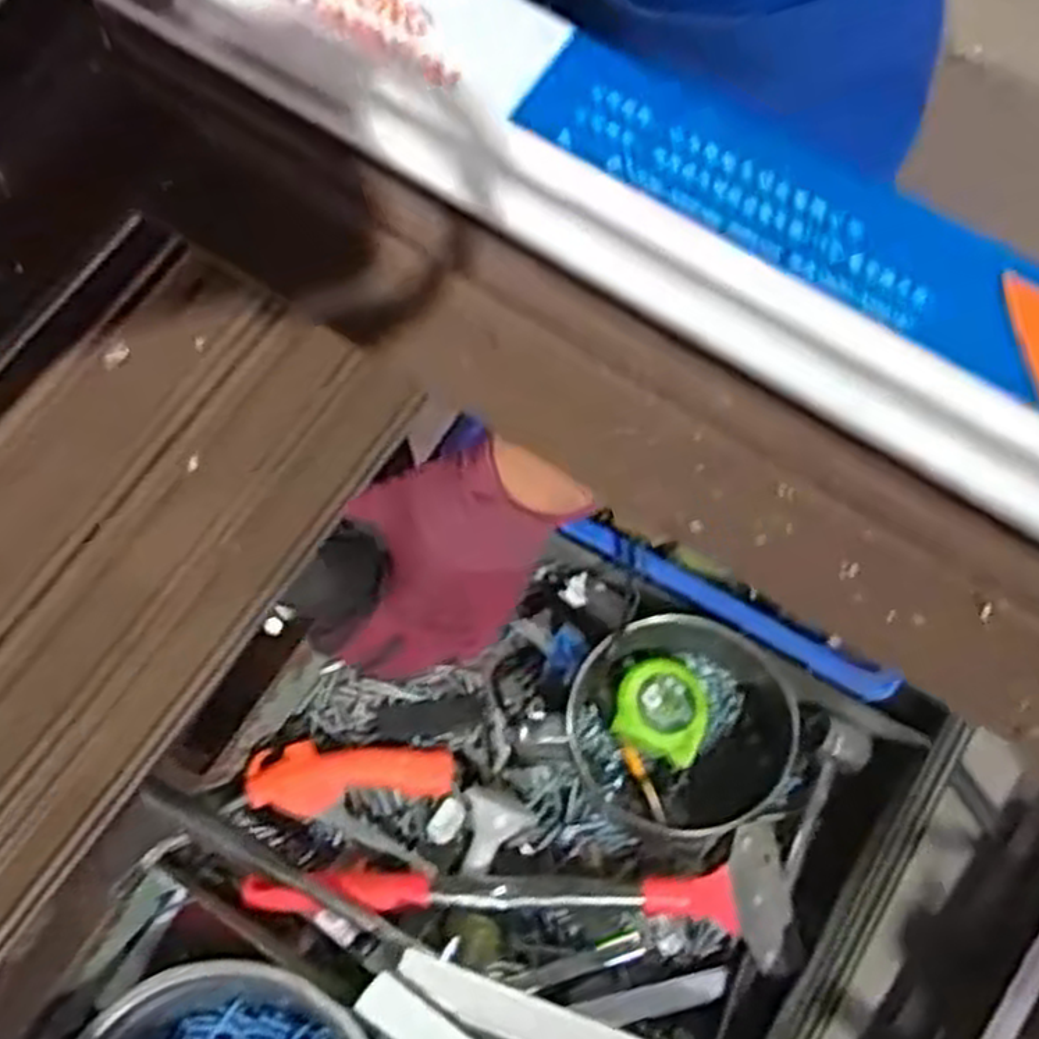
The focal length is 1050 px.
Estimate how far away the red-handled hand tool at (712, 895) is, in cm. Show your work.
Edge pixels: (248, 906), (780, 846)
True size across the view ≈ 35.8 cm
Size in the image = sqrt((780 - 248)^2 + (906 - 846)^2) = 535 px
Distance = focal length * true size / size in the image = 1050 * 35.8 / 535 = 70.3 cm
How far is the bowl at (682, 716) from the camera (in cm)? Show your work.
Edge pixels: (564, 726), (801, 726)
True size across the view ≈ 16.1 cm
Size in the image = 801 - 564 = 237 px
Distance = focal length * true size / size in the image = 1050 * 16.1 / 237 = 71.3 cm
